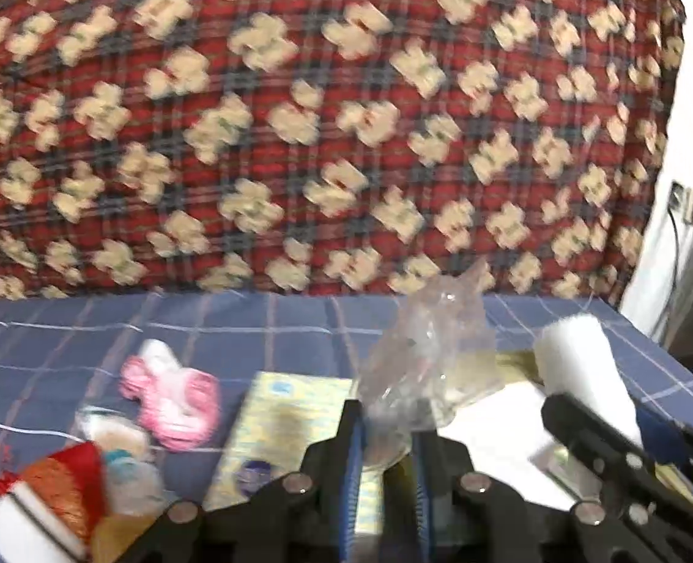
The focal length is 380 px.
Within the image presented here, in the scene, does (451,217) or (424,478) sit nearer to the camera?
(424,478)

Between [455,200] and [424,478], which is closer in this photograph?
[424,478]

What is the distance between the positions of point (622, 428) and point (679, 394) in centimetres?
41.6

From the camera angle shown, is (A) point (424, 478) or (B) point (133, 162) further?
(B) point (133, 162)

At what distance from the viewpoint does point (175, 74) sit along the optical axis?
35.5 centimetres

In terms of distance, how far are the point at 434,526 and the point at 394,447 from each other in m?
0.036

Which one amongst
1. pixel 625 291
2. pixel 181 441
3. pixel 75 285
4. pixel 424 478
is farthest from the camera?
pixel 625 291

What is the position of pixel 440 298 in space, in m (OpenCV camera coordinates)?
(0.029, 0.005, 0.112)

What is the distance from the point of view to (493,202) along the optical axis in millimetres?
527

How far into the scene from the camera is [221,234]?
1.510 feet

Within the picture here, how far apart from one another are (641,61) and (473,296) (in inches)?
28.99

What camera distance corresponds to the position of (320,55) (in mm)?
383

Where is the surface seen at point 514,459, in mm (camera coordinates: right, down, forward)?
(132, 141, 252)

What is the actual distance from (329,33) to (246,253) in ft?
0.977

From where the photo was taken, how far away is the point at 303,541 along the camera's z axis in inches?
2.44

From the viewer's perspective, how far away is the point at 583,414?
0.111 meters

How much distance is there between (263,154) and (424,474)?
1.373 feet

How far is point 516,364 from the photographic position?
336mm

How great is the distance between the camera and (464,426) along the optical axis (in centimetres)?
28.8

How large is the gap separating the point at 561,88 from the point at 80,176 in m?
0.690

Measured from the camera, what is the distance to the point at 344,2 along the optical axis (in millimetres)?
357

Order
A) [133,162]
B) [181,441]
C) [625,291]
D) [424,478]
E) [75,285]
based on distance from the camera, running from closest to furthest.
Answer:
[424,478]
[181,441]
[133,162]
[75,285]
[625,291]

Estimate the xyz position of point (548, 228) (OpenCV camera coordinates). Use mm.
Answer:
(335, -95, 558)
